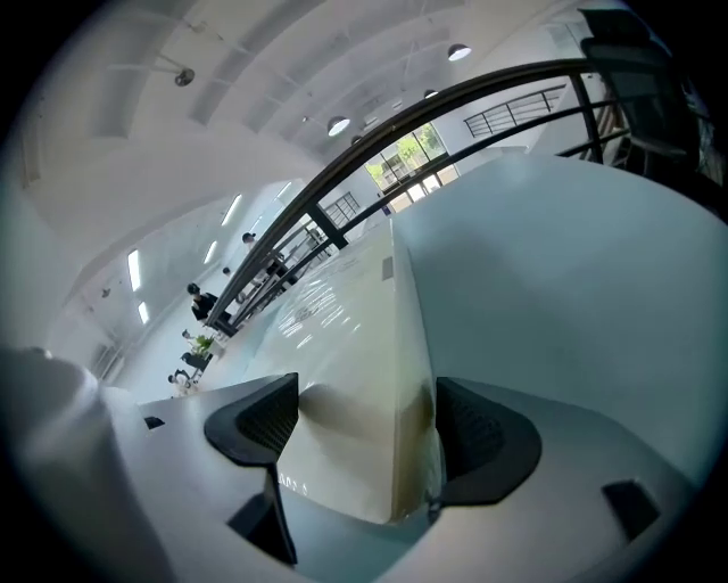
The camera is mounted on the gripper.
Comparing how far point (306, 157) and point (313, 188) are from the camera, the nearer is point (313, 188).
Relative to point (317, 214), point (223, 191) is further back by 1.21 meters.
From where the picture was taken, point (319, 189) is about 0.60 meters away.
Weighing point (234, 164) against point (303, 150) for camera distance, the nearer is point (234, 164).
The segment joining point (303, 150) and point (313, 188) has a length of 5.79 meters.
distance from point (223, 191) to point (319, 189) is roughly 2.54 meters
